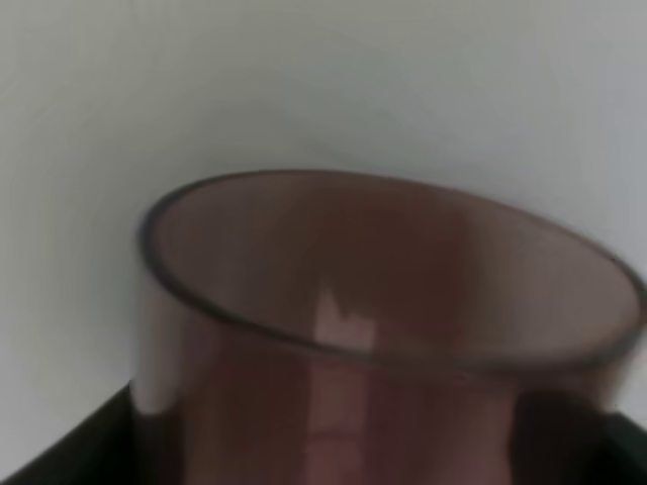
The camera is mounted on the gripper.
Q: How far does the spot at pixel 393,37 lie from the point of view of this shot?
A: ~10.0 centimetres.
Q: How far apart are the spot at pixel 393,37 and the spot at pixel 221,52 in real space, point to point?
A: ~2.8 centimetres.
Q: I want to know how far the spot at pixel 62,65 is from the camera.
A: ~10.7 centimetres.
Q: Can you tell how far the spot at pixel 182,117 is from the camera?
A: ~10.8 centimetres.
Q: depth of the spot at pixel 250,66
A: ~10.3 centimetres.
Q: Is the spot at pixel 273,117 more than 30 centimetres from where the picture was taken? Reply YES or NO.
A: NO.
